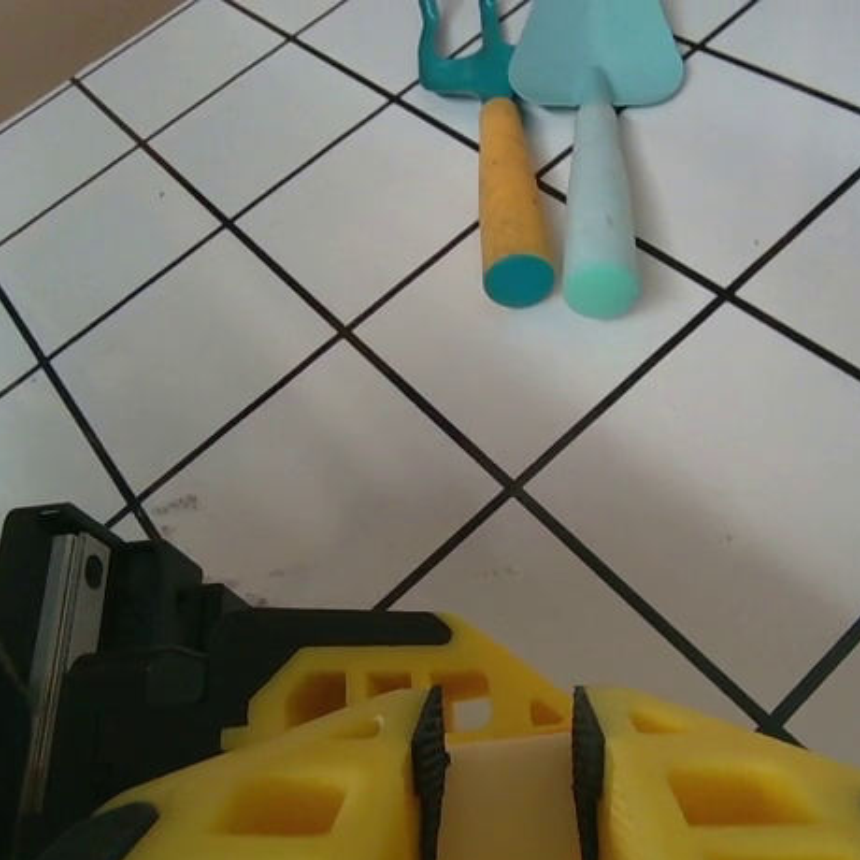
Query: How far in front of the end effector tip, along its axis, is the fork seen at (494,150)?
Options: 61 mm | 121 mm | 244 mm | 489 mm
Result: 244 mm
Query: Measure the gap from the fingertips to the paper box seen at (503,823). Use mm.
Result: 15 mm.
Query: Could you tell me the side and height adjustment to line the gripper up with the fork seen at (494,150)?
Options: left 2 mm, then down 51 mm | left 2 mm, then up 51 mm
Result: left 2 mm, then up 51 mm
